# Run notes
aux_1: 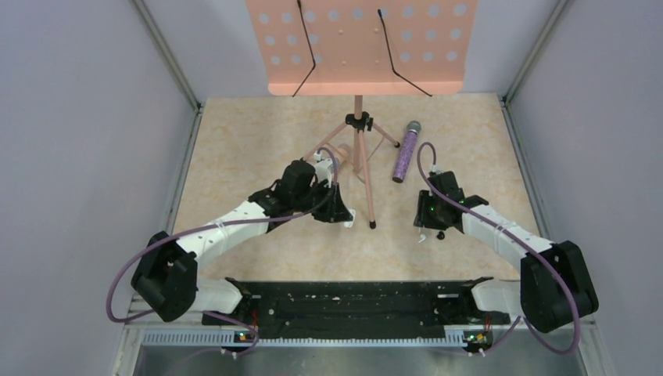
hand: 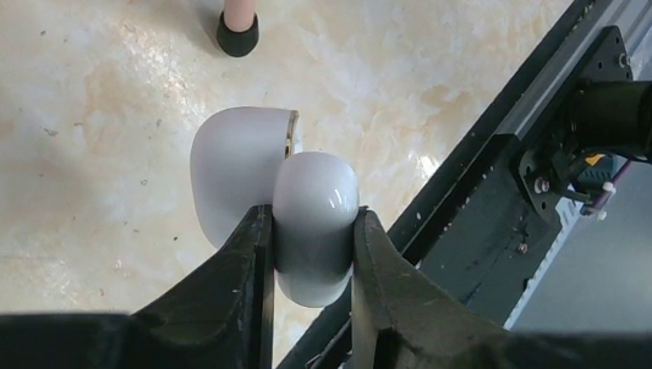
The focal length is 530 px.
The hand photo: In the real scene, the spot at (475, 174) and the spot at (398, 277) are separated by 32.4 cm, point to point.
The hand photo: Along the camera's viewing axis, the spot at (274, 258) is 13.9 cm out.
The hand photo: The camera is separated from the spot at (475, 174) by 40.5 cm.
